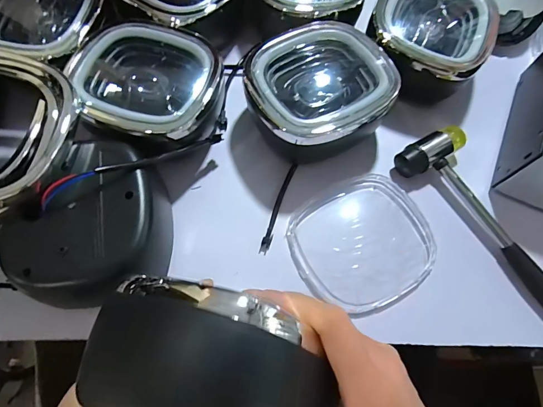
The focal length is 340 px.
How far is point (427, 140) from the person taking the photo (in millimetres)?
378

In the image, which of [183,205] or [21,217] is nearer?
[21,217]

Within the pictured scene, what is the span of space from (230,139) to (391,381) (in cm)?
30.2

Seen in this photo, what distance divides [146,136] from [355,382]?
0.283 m

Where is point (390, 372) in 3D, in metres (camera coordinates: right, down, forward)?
(0.064, 0.091, 0.185)

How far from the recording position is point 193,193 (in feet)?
1.237

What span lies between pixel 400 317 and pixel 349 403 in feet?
0.599

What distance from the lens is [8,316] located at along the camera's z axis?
12.83 inches

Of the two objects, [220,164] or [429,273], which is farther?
[220,164]

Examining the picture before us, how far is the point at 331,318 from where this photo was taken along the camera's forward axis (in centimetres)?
18.1

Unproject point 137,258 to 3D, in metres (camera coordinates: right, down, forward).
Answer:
(-0.116, 0.047, 0.295)

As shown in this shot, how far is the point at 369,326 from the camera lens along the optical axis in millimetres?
327

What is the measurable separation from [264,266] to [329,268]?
6.6 centimetres

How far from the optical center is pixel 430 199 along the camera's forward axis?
14.77 inches

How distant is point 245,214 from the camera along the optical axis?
36.9 cm

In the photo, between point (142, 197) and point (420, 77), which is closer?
point (142, 197)

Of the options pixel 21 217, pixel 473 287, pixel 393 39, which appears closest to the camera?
pixel 21 217

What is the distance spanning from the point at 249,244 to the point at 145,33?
25.1cm

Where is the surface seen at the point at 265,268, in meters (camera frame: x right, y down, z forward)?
(-0.006, 0.066, 0.349)

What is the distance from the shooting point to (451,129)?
388 millimetres

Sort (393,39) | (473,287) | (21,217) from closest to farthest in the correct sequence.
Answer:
(21,217)
(473,287)
(393,39)

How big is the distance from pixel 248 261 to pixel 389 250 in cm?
14.8

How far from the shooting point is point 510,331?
1.073 ft
